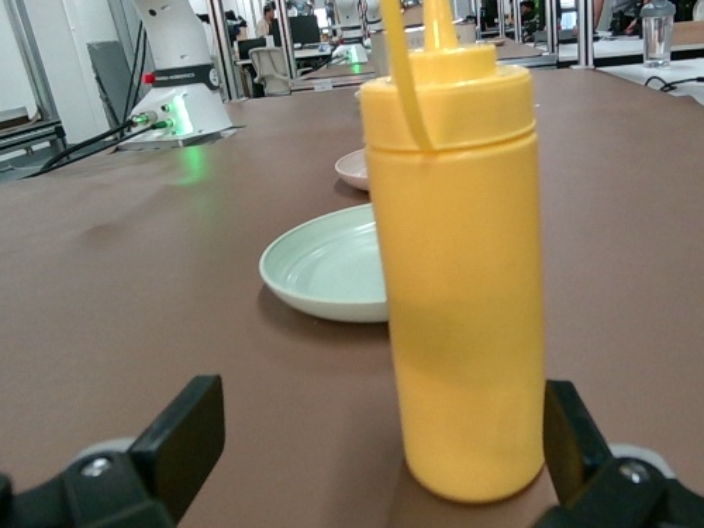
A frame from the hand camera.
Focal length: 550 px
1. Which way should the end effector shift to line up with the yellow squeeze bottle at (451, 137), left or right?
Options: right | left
right
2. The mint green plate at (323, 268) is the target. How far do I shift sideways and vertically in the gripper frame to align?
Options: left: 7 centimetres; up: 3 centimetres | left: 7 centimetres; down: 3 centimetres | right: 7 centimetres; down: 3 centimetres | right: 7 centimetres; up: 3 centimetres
left: 7 centimetres; down: 3 centimetres
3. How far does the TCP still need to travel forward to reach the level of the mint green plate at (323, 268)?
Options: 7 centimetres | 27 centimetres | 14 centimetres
27 centimetres
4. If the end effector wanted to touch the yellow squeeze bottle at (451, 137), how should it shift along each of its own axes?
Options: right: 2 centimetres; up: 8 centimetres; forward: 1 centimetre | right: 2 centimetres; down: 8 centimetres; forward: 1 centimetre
right: 2 centimetres; up: 8 centimetres; forward: 1 centimetre
